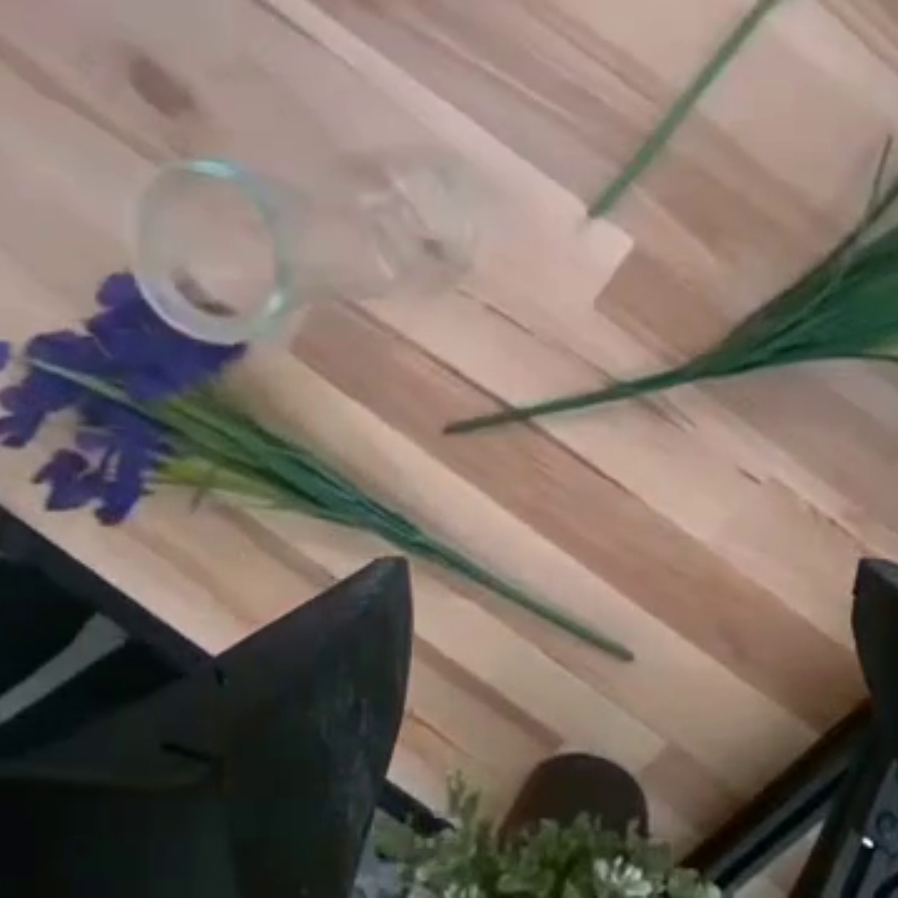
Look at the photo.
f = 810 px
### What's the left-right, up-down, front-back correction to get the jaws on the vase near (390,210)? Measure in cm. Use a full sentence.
My fingers reach the vase near (390,210) once I move 8.5 centimetres to the left, 3.0 centimetres up and 25.1 centimetres forward.

